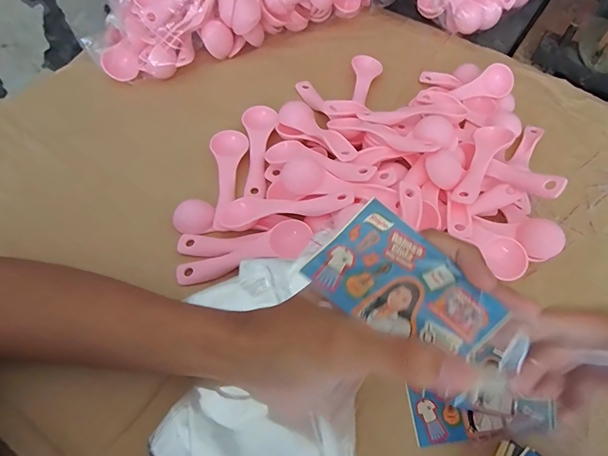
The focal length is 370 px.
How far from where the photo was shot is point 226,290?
0.275 m

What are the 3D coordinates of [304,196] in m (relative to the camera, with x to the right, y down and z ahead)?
(0.001, -0.025, 0.318)

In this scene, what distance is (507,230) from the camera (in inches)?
12.13

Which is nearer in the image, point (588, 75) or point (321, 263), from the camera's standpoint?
point (321, 263)

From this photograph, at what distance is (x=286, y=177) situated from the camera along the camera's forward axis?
0.332m

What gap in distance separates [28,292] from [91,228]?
0.537ft

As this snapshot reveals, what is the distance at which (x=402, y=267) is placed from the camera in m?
0.193

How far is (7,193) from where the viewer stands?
344mm

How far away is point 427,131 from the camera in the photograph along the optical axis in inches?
13.24

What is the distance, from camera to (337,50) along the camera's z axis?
49.0 cm

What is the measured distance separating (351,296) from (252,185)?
0.650ft

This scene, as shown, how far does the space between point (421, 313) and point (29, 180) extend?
36.1cm

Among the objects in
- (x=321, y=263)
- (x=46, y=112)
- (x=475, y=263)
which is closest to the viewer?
(x=475, y=263)

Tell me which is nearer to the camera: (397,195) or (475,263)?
(475,263)

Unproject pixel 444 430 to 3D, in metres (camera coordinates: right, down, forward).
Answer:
(0.097, 0.139, 0.243)

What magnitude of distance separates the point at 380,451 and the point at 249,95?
398mm

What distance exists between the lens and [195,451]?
21.8 cm

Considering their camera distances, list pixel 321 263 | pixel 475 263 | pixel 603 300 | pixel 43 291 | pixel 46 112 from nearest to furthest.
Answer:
pixel 475 263, pixel 321 263, pixel 43 291, pixel 603 300, pixel 46 112

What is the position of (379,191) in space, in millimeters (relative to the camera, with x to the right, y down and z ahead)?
(63, -30, 304)

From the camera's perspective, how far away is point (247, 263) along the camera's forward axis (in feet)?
0.927

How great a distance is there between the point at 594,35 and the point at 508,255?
370 mm

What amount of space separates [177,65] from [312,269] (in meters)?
0.337

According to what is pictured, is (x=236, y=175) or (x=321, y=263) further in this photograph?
(x=236, y=175)
